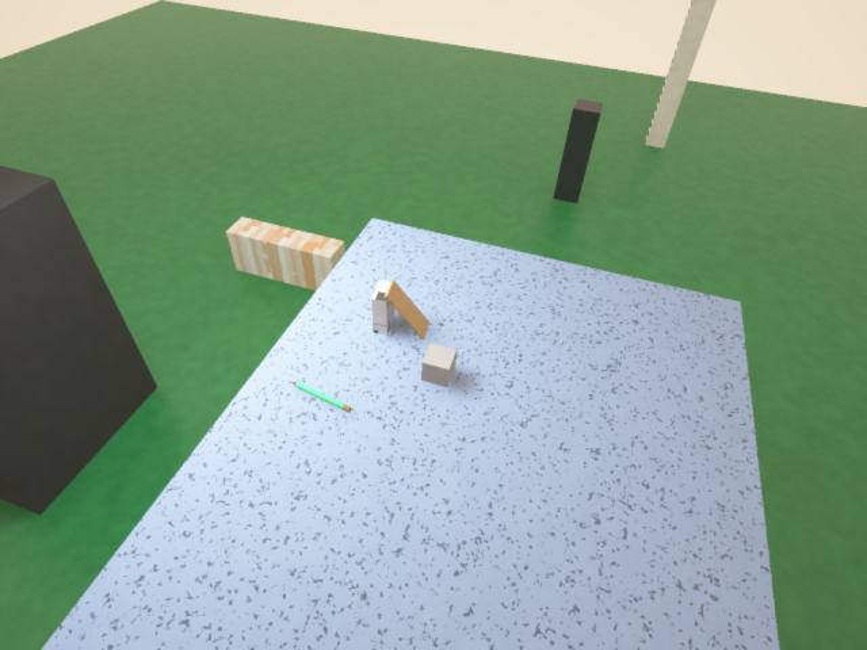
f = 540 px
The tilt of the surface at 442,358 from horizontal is 0 degrees.
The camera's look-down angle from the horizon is 44 degrees.
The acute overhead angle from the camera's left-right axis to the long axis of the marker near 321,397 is 28 degrees.
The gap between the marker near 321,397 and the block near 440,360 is 0.15m.
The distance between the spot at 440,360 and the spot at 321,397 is 0.24m.
